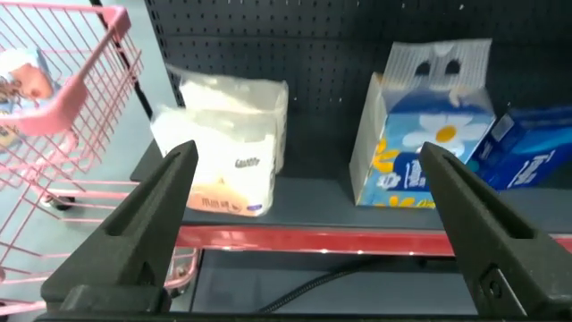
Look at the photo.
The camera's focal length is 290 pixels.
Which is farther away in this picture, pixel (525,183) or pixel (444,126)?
pixel (525,183)
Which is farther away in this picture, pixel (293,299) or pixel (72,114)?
pixel (293,299)
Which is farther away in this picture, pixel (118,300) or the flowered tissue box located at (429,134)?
the flowered tissue box located at (429,134)
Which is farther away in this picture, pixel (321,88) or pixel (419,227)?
pixel (321,88)
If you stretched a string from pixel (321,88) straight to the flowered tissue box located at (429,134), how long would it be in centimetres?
28.9 centimetres
